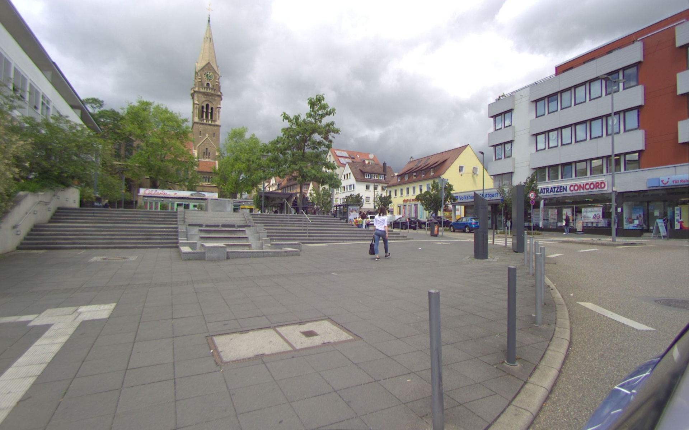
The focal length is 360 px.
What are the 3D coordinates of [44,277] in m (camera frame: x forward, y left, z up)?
(7.75, 6.44, -1.39)

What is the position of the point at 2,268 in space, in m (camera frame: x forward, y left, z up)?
(8.76, 8.30, -1.38)

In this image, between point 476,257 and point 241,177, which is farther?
point 241,177

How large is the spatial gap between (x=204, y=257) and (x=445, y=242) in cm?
1166

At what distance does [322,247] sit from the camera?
15.0 metres

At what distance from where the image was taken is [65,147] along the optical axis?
17.2m

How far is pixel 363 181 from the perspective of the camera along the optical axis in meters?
76.6

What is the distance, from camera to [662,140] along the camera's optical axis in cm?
2830

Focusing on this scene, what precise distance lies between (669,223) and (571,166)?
543 inches

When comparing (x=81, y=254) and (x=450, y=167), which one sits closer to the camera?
(x=81, y=254)

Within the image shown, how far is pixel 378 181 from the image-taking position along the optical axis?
78.2m

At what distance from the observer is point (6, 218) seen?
11.6 meters

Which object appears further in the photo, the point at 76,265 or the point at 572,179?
the point at 572,179

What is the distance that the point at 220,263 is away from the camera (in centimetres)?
1012

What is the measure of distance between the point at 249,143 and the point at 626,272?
66.3 metres

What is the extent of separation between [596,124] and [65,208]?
135 ft

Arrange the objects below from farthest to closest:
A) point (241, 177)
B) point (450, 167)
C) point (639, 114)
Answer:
1. point (241, 177)
2. point (450, 167)
3. point (639, 114)

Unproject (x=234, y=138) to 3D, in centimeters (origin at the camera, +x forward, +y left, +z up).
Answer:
(7084, 2088, 1382)

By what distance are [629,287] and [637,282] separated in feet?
2.83

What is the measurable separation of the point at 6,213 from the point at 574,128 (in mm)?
42061

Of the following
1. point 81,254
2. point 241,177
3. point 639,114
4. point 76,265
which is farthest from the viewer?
point 241,177

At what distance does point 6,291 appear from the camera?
6.36 meters

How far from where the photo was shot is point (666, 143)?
92.2 feet
